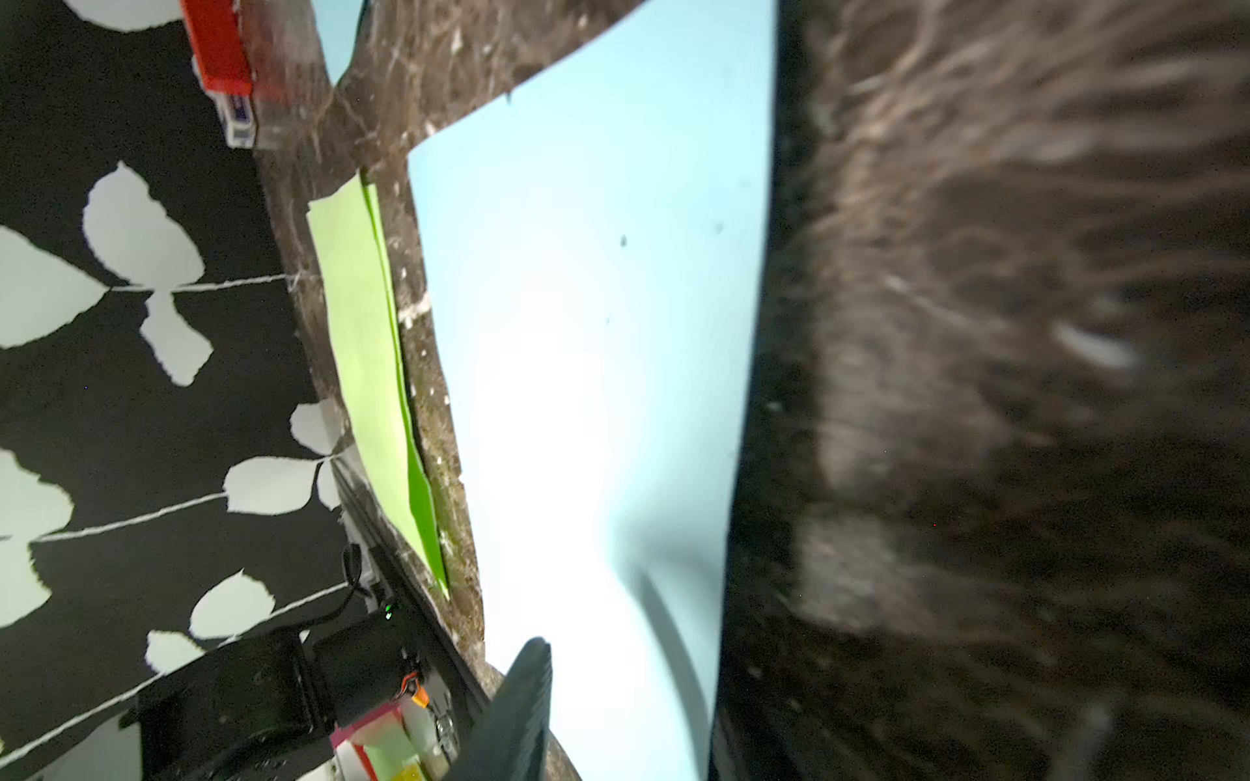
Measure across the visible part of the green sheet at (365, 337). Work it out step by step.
True size ≈ 20.6 cm
Endpoints: (339, 189), (401, 532)
Size in the image = √((401 − 339)² + (532 − 189)²) = 349 px
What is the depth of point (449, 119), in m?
0.12
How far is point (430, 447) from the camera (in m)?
0.22
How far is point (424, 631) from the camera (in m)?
0.32
